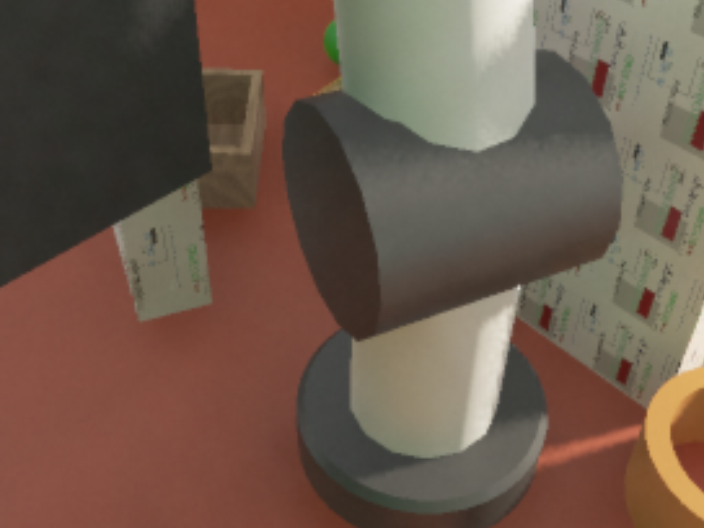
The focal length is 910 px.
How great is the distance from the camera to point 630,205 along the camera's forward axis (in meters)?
0.434

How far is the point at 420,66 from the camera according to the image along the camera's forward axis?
304mm

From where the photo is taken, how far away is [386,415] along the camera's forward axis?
0.421 meters

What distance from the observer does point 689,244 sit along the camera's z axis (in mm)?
418

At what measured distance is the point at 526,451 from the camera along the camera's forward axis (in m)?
0.436

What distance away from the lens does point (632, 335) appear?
1.562 feet

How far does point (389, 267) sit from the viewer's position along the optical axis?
0.313 m

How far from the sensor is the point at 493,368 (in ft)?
1.332

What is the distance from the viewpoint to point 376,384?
412 mm
